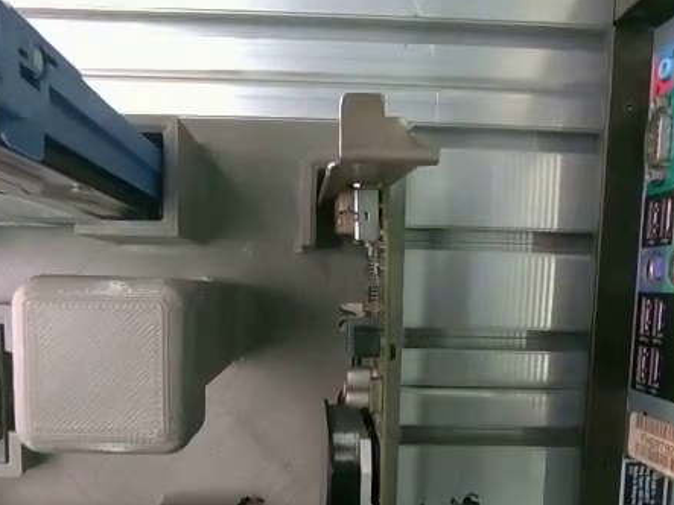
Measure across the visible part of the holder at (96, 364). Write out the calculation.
Real size ≈ 2.8 cm
Opposite edges: (121, 452), (126, 277)
Size in pixels = √((126 − 121)² + (452 − 277)²) = 175 px
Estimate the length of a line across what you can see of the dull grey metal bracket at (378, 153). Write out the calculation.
Real size ≈ 1.8 cm
Opposite edges: (339, 145), (427, 165)
Size in pixels = √((427 − 339)² + (165 − 145)²) = 90 px
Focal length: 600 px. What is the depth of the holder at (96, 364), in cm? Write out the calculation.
Distance from the camera = focal length × real size ÷ size in pixels = 600 × 2.8 ÷ 175 = 9.6 cm
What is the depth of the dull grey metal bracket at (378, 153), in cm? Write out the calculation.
Distance from the camera = focal length × real size ÷ size in pixels = 600 × 1.8 ÷ 90 = 12.0 cm
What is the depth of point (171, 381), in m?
0.095
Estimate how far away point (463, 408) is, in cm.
24.4
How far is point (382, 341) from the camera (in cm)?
15.7
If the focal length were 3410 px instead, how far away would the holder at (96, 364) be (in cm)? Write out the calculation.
Distance from the camera = focal length × real size ÷ size in pixels = 3410 × 2.8 ÷ 175 = 54.6 cm
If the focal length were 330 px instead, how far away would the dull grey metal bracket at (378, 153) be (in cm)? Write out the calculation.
Distance from the camera = focal length × real size ÷ size in pixels = 330 × 1.8 ÷ 90 = 6.6 cm
